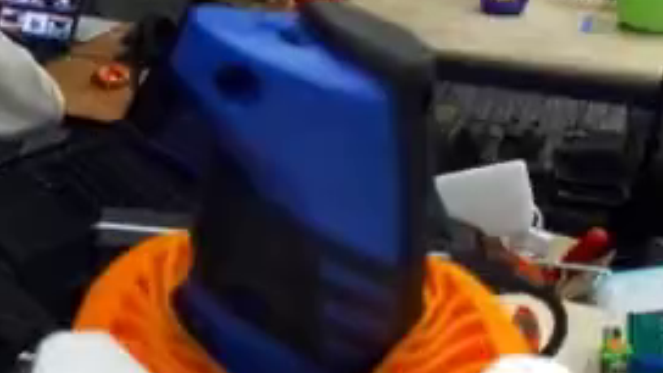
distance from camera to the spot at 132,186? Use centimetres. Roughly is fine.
108 centimetres

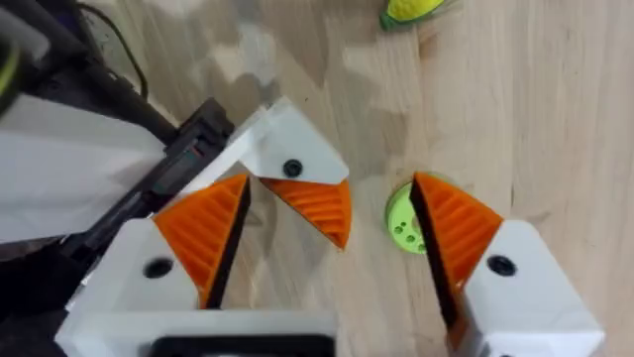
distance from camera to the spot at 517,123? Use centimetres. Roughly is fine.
39 centimetres

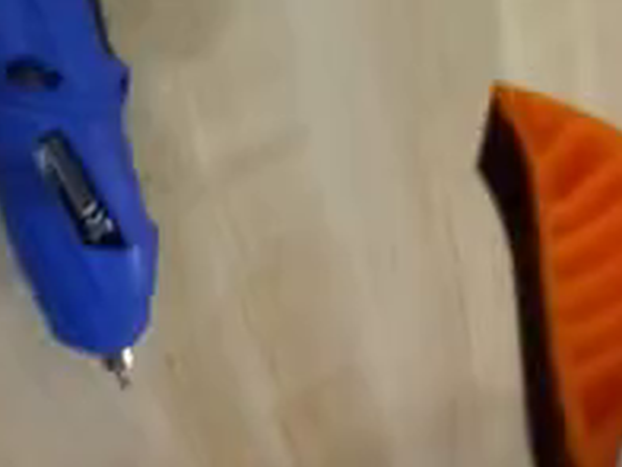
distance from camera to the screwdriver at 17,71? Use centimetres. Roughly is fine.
33 centimetres

